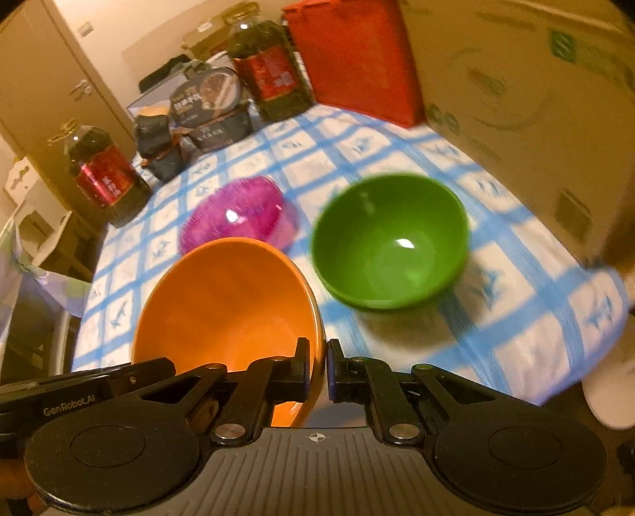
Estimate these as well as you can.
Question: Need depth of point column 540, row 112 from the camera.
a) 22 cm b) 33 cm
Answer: a

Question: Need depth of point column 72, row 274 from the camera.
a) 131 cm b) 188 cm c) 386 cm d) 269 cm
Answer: a

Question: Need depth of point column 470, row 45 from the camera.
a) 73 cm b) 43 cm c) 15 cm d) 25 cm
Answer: d

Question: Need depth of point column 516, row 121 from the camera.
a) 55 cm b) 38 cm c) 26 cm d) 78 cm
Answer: c

